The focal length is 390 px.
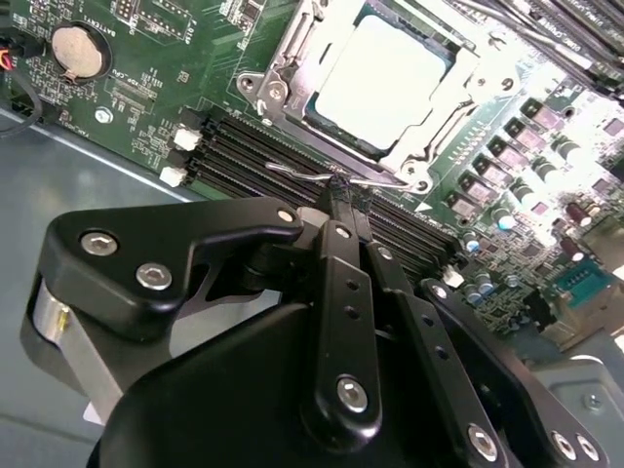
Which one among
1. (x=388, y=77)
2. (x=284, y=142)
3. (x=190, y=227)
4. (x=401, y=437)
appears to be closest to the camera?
(x=401, y=437)

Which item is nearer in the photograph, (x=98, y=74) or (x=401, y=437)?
(x=401, y=437)

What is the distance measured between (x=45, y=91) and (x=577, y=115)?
0.773ft

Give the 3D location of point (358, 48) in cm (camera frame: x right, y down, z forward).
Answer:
(1.8, -7.1, 14.8)

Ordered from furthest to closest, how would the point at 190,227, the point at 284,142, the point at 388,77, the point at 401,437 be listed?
the point at 284,142, the point at 388,77, the point at 190,227, the point at 401,437

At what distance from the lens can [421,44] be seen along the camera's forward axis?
0.483 feet

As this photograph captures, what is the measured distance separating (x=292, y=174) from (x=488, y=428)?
0.139 meters

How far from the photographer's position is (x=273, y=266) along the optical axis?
108mm

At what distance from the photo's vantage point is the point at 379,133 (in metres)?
0.167

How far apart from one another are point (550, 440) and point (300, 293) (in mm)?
63

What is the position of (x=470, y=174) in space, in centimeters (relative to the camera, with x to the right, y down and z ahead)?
(7.6, -2.8, 18.3)

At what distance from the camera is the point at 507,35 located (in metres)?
0.149

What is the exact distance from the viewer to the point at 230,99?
0.170 metres

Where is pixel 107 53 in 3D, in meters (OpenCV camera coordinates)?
(-0.085, -0.075, 0.160)

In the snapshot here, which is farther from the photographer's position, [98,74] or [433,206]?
[433,206]

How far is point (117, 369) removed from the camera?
6.5 centimetres

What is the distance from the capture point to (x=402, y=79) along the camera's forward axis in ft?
0.505

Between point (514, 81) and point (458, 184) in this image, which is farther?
point (458, 184)

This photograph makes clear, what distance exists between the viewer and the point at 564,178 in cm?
18.2

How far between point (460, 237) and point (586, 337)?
84mm

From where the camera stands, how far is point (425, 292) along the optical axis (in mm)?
115

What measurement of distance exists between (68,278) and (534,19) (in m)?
0.173

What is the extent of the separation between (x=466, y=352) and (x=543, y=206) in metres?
0.124
